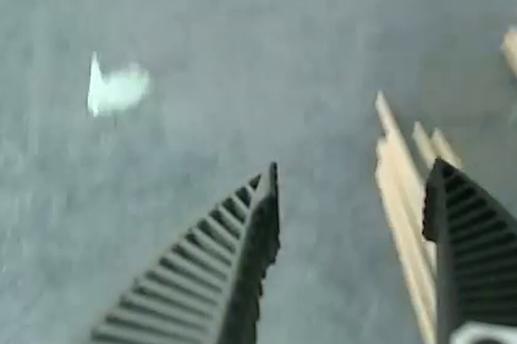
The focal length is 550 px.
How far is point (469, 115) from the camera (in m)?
0.335
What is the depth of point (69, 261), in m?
0.324
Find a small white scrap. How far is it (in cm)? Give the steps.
Location: (116, 88)
Endpoints: (89, 84), (150, 89)
Apparent size = √((150 − 89)² + (89 − 84)²) = 61 px
Physical size ≈ 4.0 cm
Distance = focal length × physical size / apparent size = 550 × 4.0 / 61 = 36.1 cm
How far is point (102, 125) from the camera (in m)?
0.345
